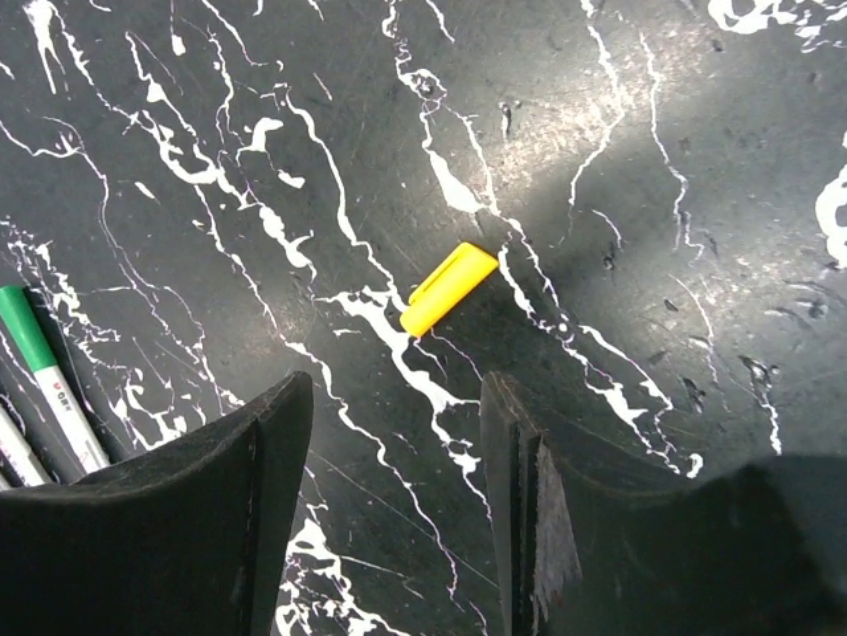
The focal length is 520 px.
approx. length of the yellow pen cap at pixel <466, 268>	41mm.
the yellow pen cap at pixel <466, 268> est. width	15mm.
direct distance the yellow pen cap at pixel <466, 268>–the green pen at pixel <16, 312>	215mm.
